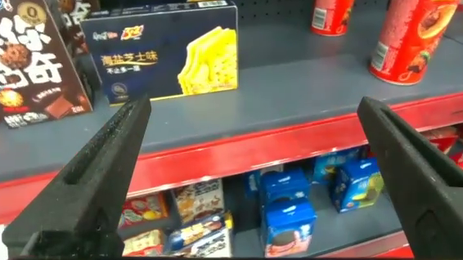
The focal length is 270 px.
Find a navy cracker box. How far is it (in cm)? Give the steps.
Position in the image: (172, 51)
Edge pixels: (92, 59), (237, 42)
Apparent size = √((237 − 92)² + (59 − 42)²) = 146 px
Real size ≈ 15.9 cm
Depth = focal length × real size / apparent size = 270 × 15.9 / 146 = 29.4 cm
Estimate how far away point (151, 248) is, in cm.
52.8
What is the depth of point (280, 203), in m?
0.543
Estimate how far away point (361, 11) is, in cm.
59.3
